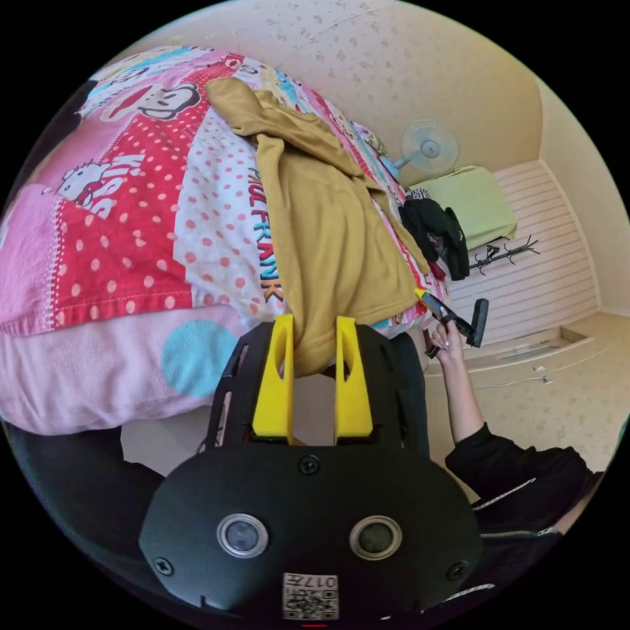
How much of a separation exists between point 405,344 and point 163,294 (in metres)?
0.54

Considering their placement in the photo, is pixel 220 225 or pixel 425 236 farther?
pixel 425 236

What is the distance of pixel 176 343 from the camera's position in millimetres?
120

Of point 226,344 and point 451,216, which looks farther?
point 451,216

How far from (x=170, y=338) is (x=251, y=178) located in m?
0.22

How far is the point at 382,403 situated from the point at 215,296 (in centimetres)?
14.4

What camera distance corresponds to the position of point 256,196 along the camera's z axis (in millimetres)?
194

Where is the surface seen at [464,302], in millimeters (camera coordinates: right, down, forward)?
(2042, -284, 2084)

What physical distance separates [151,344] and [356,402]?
146 mm

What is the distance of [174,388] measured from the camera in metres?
0.12

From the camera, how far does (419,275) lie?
0.61 m

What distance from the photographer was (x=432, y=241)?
2.587 feet

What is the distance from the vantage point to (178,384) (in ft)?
0.40

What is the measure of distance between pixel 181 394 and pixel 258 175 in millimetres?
276

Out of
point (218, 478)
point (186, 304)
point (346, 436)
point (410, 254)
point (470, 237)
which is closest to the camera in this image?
point (218, 478)

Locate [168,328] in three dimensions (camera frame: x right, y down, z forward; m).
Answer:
(-0.114, 0.004, 0.116)

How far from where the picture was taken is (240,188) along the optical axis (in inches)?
7.25

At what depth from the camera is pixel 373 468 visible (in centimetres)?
4.4

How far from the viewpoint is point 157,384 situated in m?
0.11

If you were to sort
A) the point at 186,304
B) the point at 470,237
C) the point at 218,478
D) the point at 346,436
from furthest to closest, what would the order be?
the point at 470,237 → the point at 186,304 → the point at 346,436 → the point at 218,478

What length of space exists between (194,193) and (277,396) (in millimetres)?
209

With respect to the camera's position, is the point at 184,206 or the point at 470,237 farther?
the point at 470,237

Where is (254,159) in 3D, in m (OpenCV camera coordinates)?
(-0.093, -0.241, 0.203)
